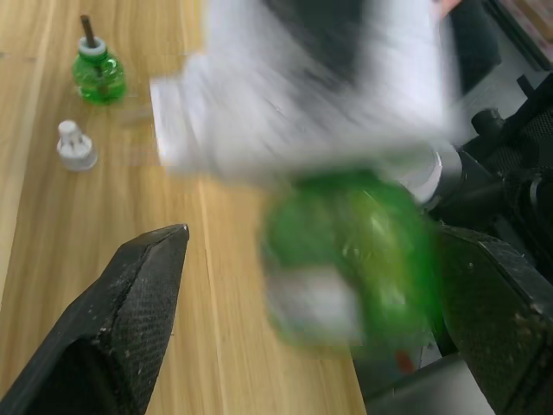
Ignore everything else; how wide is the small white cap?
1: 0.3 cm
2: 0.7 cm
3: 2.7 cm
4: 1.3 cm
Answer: 3
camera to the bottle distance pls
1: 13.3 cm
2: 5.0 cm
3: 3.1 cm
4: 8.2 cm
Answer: 4
